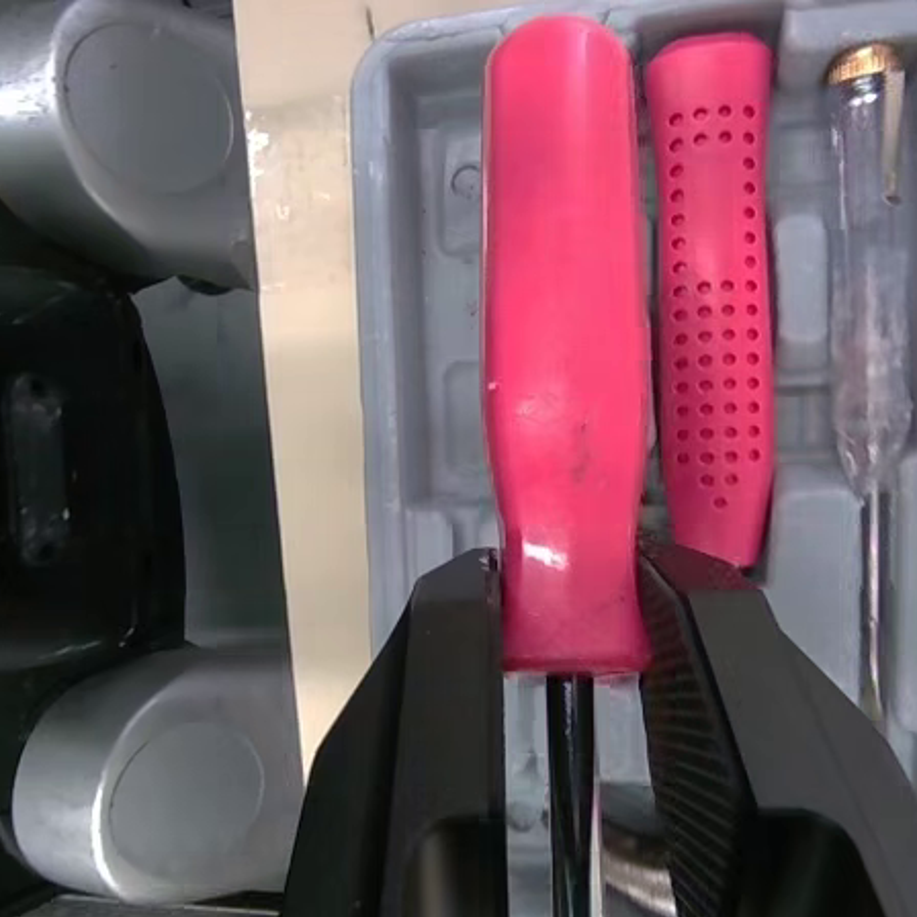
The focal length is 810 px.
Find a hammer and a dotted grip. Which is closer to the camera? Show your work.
Hammer: pixel (565, 308), depth ≈ 9.2 cm
Dotted grip: pixel (709, 308), depth ≈ 15.5 cm
Depths: 9.2 < 15.5
Closer to the camera: hammer
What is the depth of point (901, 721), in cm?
15.7
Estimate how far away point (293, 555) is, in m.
0.20
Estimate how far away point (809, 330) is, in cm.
15.8
